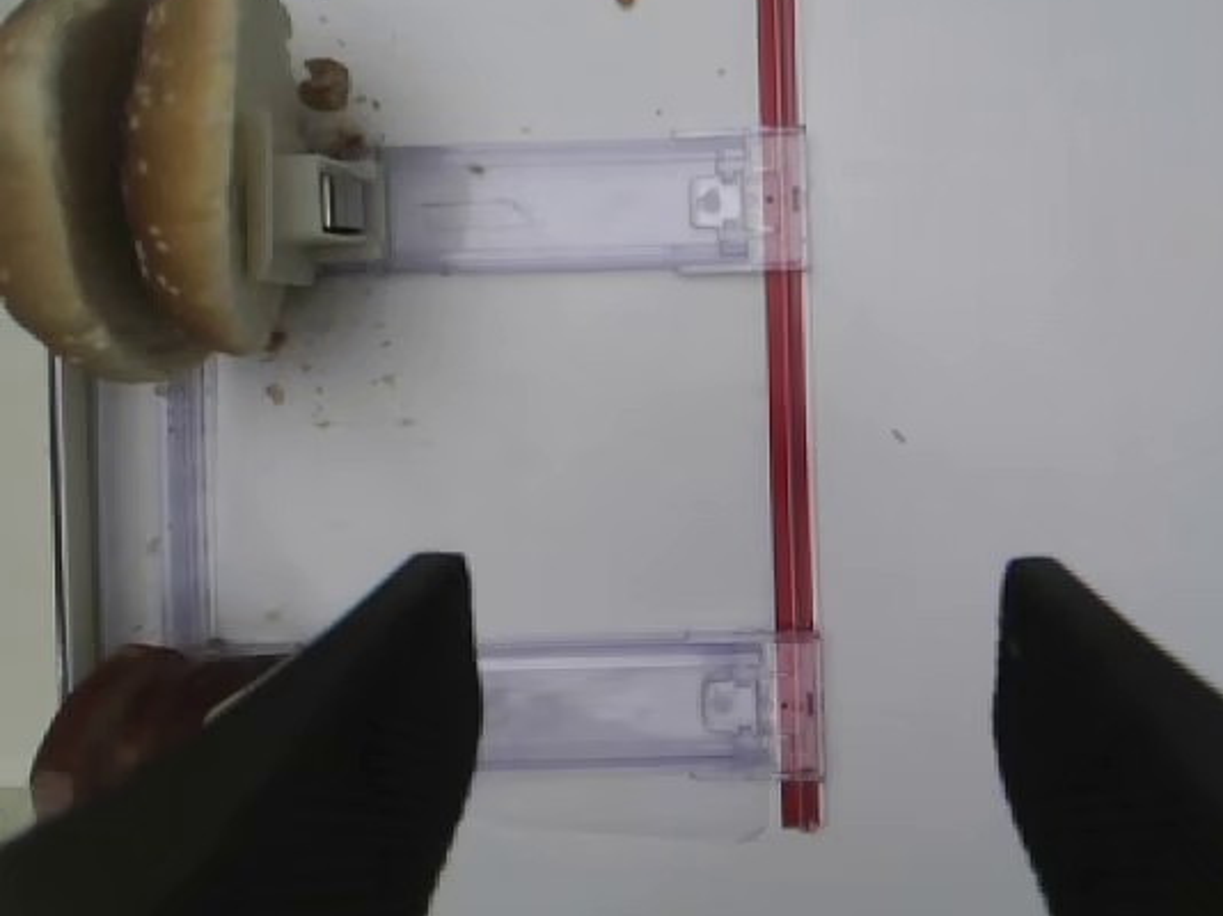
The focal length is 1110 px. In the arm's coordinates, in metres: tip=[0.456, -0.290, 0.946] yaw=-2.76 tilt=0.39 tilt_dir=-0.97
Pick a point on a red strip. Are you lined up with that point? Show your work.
Red strip: pixel (791, 495)
Spot straight below the gripper: (791, 457)
Offset right in the picture ≈ 0.000 m
Offset up in the picture ≈ -0.010 m
Picture right, in the arm's axes = (cos(yaw), sin(yaw)) = (cos(-2.76), sin(-2.76)) = (-0.928, -0.372)
Picture up, in the arm's axes = (-sin(yaw), cos(yaw)) = (0.372, -0.928)
Move = offset right × picture right + offset up × picture up = 0.000 × (-0.928, -0.372) + (-0.010) × (0.372, -0.928) = (-0.004, 0.009) m
Goal = tip + move = (0.456, -0.290) + (-0.004, 0.009) = (0.452, -0.281) m
Distance to move = √((-0.004)² + 0.009²) = 0.010 m
Lined up (within 0.02 m)? 0.010 < 0.02, so yes
